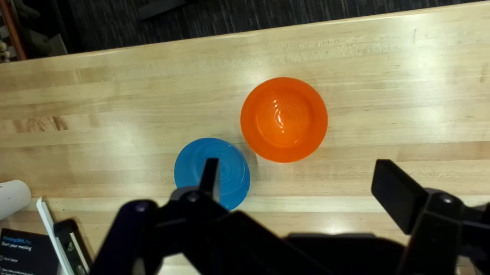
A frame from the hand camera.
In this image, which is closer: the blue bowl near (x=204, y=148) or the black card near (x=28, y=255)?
The blue bowl, I think.
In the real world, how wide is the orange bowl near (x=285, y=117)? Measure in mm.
126 mm wide.
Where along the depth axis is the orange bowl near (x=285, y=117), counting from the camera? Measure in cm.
Maybe 43.3 cm.
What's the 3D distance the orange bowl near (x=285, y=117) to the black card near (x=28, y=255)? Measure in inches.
I'd say 23.3 in.
